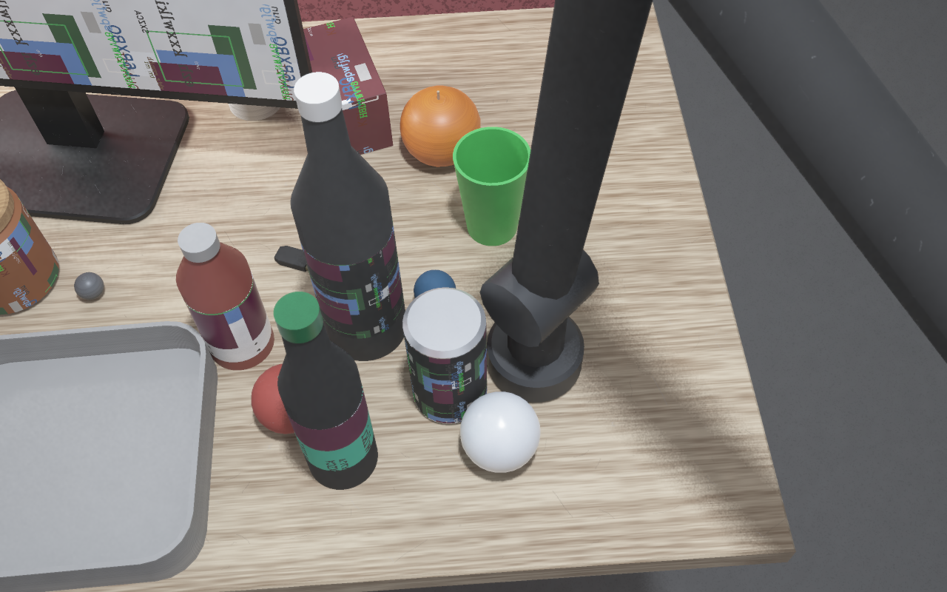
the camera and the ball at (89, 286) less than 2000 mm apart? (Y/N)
Y
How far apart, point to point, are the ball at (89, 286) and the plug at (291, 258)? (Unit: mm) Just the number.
188
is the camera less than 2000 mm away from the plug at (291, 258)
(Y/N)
Y
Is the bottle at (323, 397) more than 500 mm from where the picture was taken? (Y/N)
Y
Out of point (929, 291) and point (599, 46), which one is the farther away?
point (599, 46)
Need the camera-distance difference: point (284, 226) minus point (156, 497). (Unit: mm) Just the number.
162
